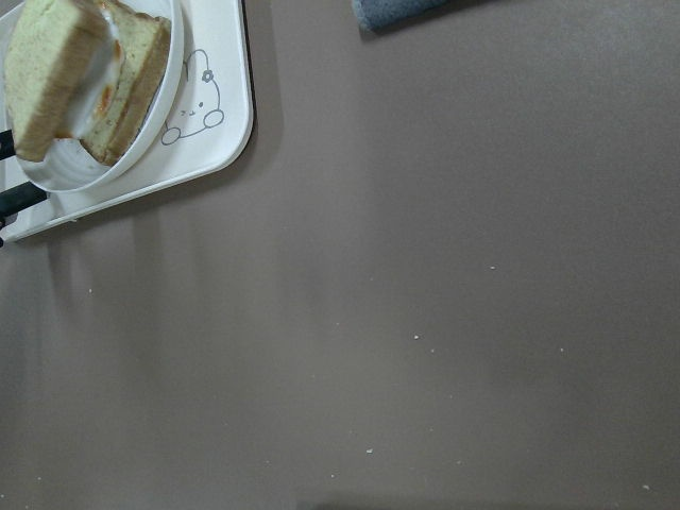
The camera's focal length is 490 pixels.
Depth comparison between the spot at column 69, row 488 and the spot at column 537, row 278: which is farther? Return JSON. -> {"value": "spot at column 69, row 488"}
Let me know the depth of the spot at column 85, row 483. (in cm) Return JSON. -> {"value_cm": 37.7}
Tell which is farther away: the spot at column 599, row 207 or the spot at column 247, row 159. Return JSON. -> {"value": "spot at column 247, row 159"}
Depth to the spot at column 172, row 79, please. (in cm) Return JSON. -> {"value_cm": 35.9}
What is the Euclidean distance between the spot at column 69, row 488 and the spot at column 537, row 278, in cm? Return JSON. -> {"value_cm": 38.3}
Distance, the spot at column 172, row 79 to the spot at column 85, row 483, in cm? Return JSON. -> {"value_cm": 31.5}
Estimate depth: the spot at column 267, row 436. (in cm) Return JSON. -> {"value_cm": 30.6}
